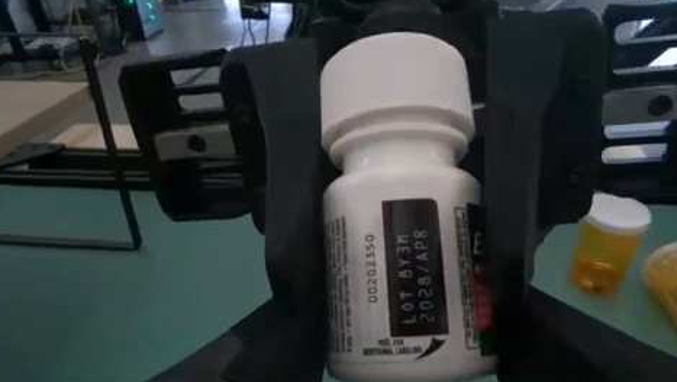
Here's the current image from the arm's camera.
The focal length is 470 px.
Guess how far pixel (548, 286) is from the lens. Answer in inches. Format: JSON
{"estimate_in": 14}

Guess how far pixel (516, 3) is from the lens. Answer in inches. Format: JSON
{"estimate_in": 32}

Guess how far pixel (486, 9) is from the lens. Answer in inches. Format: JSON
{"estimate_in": 6}

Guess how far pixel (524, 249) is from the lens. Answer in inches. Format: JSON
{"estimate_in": 3}

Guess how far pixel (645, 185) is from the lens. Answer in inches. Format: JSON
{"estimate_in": 6}

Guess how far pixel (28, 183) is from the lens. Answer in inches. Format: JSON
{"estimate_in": 20}

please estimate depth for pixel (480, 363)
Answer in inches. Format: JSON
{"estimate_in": 3}

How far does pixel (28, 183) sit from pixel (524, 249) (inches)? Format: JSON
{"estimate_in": 22}

